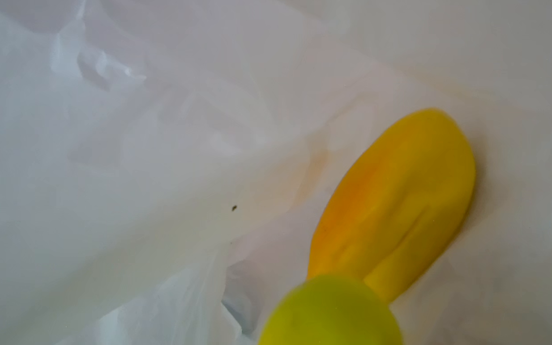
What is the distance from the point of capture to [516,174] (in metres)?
0.097

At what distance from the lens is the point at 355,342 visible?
0.057 m

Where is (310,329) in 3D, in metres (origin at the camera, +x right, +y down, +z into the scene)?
(0.007, 0.029, 0.058)

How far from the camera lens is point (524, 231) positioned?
8.8cm

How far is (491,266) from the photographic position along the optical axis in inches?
3.78

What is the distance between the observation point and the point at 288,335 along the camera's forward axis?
0.195 ft

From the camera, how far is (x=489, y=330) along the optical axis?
89 millimetres

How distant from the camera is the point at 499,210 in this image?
0.100 m

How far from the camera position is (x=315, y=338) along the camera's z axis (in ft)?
0.191

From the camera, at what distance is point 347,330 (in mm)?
58
